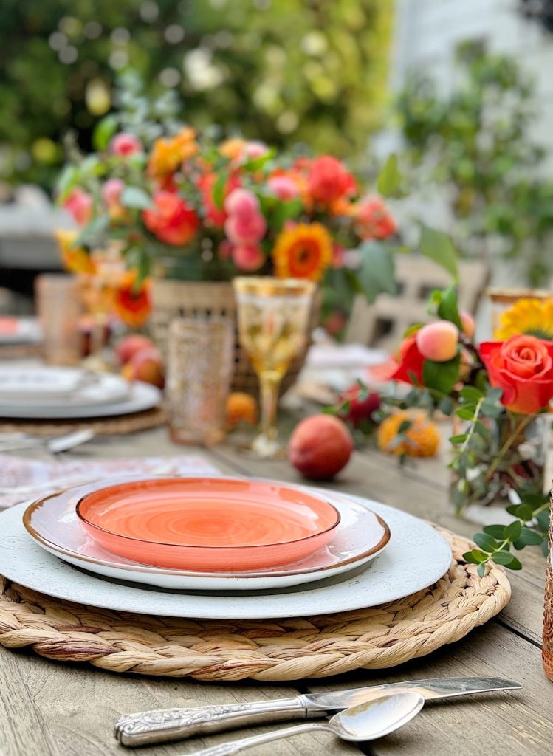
(1) Does the white salad plate near x=96, y=560 appear deeper in the image than the glass tumbler near x=198, y=378? True or false?
Solution: false
(2) What's the z-distance of the wicker vase near x=214, y=307 from the camera?
Solution: 1.68 m
(3) For this image, determine the depth of the spot at x=443, y=592.
Solution: 0.98 m
(4) Compute the depth of the orange dinner plate near x=208, y=523 in camera coordinates.
Solution: 1.02 m
(5) is the silver knife near x=283, y=707 more distant from the lens than the textured drinking glass near x=272, y=340
True or false?
Solution: false
(6) What is the depth value of the spot at x=137, y=124?
Solution: 1.78 m
